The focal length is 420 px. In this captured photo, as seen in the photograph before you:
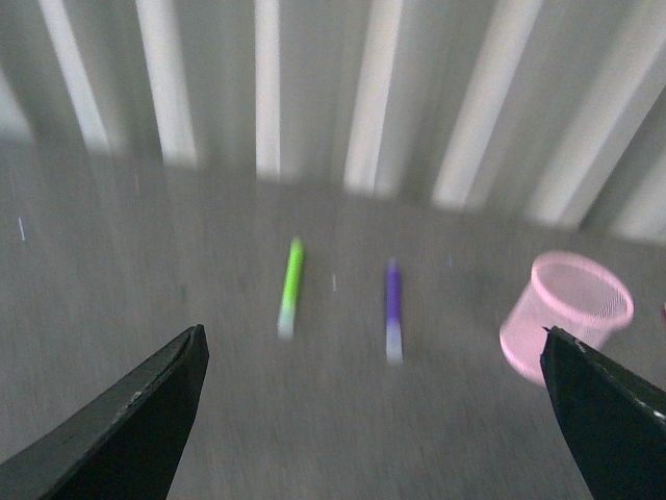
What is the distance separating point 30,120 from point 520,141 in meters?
0.785

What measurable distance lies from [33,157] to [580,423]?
2.551 feet

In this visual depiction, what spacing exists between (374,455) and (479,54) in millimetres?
505

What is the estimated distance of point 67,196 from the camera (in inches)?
22.43

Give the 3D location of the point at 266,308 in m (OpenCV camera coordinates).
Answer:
(-0.071, 0.056, 0.446)

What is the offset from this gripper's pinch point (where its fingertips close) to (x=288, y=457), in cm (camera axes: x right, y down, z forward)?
(-4.4, 13.8, 22.6)

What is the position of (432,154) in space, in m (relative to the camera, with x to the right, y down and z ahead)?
(0.156, -0.159, 0.650)

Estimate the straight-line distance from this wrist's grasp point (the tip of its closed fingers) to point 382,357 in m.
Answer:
0.324

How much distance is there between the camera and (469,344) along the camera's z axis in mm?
440

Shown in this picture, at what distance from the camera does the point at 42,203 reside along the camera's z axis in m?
0.552

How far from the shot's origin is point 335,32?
0.550 m

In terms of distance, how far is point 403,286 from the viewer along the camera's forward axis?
0.498 meters

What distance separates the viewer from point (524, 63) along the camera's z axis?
509 mm

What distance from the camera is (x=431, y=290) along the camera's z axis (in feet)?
1.638

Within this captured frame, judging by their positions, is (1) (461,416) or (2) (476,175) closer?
(1) (461,416)

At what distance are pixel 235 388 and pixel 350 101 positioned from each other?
1.472 feet

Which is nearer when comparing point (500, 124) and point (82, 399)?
point (82, 399)

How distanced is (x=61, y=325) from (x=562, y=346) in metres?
0.442

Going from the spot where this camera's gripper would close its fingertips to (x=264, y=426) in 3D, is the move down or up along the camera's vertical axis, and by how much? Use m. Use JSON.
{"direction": "down", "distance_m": 0.120}

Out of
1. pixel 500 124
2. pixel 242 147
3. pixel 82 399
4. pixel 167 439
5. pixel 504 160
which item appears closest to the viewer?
pixel 167 439

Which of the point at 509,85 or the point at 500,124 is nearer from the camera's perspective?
the point at 509,85

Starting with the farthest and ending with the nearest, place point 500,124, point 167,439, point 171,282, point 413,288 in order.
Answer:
point 500,124 > point 413,288 > point 171,282 > point 167,439

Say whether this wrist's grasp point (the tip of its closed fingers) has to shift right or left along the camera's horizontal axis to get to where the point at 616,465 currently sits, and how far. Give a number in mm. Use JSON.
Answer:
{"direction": "right", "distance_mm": 45}

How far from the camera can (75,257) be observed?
476 millimetres

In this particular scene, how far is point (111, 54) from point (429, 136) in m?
0.485

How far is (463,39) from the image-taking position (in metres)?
0.536

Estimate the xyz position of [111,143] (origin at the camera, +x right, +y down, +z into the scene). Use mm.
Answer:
(-364, -186, 679)
